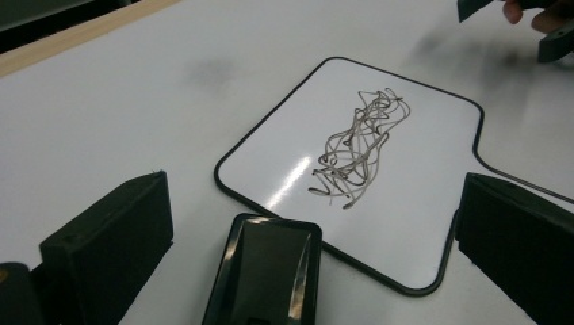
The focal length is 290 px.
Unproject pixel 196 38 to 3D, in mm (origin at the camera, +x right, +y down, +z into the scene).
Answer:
(-108, -149, 352)

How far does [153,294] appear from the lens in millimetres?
161

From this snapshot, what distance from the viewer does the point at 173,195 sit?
203 millimetres

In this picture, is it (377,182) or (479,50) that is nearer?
(377,182)

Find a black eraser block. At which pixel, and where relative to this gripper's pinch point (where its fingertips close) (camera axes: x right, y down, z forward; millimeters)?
(266,279), offset (-20, 48, 26)

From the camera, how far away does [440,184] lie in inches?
8.28

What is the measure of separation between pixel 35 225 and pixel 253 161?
14.6 cm

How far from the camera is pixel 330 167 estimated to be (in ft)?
0.717

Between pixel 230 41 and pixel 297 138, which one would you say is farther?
pixel 230 41

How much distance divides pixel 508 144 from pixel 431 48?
162 mm

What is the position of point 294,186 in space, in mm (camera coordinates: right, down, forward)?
(5, 16, 207)

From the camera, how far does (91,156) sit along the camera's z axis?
0.225 metres

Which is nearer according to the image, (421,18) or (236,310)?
(236,310)

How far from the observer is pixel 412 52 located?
342 mm

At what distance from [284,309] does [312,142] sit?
0.440ft

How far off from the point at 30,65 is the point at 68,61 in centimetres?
3.5

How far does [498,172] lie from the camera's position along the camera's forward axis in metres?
0.219

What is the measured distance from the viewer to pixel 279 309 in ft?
0.429
